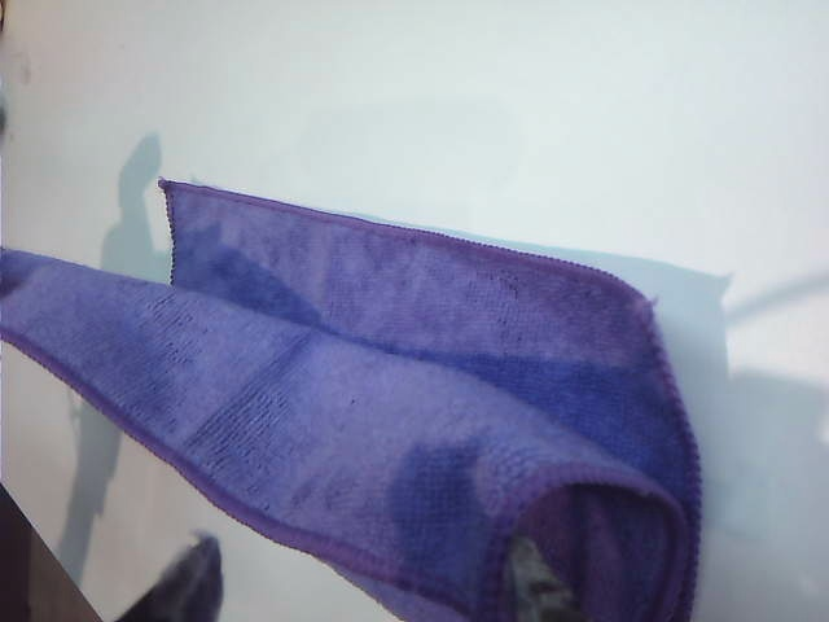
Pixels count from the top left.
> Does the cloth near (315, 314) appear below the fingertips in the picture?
no
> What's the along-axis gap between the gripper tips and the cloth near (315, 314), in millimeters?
150 mm
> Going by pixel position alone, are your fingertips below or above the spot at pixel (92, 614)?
above
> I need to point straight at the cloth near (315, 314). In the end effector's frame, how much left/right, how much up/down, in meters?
left 0.04 m, then down 0.05 m
